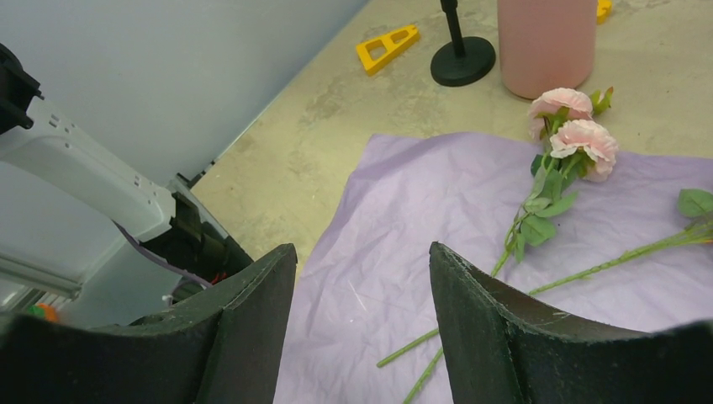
**Camera-frame coordinates of the green leaf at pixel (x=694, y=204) (x right, y down, z forward), in mm?**
333, -3, 363

**the fingertips are the origin. camera axes are x right, y down, z forward. where is the vase, in mm?**
222, -243, 288

